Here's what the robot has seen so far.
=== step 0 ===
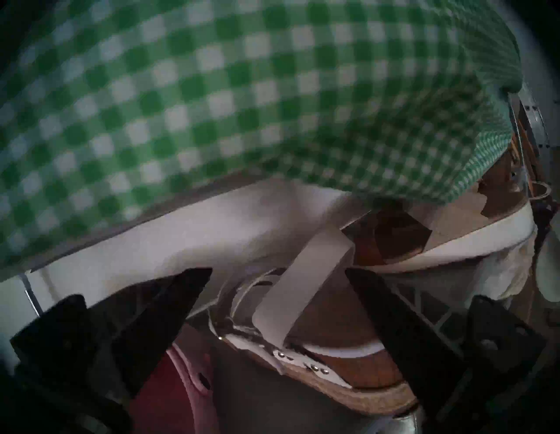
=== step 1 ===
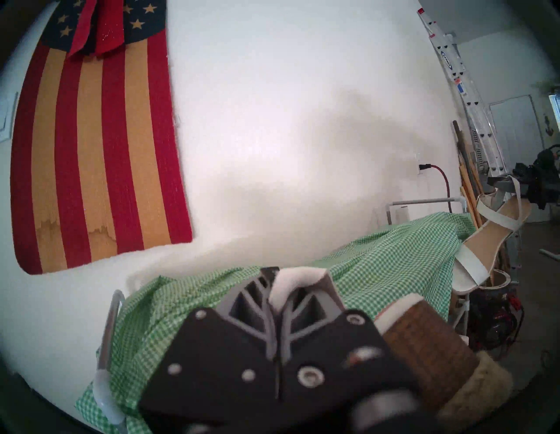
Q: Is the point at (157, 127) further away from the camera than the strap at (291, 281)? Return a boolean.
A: true
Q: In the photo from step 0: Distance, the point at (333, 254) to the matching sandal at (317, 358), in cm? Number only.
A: 6.3
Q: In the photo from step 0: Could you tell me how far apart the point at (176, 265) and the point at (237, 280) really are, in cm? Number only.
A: 21.4
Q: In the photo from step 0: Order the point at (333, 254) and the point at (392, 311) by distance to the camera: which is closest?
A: point at (392, 311)
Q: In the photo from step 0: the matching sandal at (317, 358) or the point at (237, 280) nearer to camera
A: matching sandal at (317, 358)
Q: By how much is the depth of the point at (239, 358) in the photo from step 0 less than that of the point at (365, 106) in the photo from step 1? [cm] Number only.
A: 61.7
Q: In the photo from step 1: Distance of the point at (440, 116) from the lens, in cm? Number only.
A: 135.4
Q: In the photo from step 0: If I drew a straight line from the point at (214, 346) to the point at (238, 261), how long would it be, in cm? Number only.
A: 14.2
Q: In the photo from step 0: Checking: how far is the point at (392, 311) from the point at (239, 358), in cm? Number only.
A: 19.4
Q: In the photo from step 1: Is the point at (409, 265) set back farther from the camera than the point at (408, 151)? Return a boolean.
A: false
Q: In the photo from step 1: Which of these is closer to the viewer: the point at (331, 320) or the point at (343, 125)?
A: point at (331, 320)
